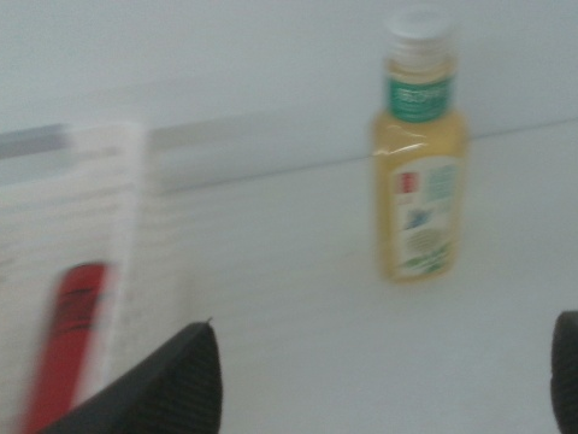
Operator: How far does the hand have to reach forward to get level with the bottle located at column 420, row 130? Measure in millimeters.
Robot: 227 millimeters from the fingertips.
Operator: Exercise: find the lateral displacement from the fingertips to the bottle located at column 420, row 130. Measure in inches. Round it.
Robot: 1 inch to the right, more or less.
